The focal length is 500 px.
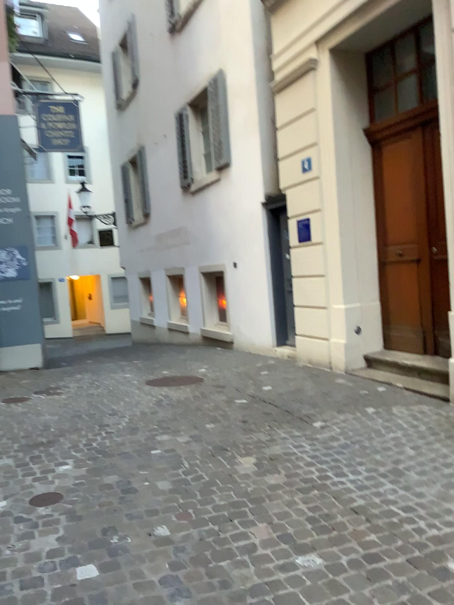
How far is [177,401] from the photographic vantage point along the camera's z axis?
4879mm

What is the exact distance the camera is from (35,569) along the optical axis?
85.2 inches

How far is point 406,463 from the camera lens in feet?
10.6

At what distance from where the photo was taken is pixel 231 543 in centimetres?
234

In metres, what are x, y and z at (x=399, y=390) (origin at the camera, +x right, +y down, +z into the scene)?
(1.66, 0.90, 4.81)

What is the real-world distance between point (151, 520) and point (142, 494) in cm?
31

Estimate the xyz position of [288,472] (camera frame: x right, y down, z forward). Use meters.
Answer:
(0.39, 1.10, 3.13)

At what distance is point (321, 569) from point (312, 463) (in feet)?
3.77

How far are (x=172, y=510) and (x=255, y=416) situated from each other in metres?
1.74

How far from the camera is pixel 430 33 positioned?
4.25m

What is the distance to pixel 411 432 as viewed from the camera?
12.3ft

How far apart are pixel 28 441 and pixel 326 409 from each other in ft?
8.01

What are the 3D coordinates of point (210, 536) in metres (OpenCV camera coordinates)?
(-0.07, 1.15, 2.40)

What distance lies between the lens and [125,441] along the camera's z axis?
3.72 metres

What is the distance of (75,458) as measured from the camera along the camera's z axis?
3.39 m

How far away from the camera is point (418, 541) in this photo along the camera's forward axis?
2.34 meters
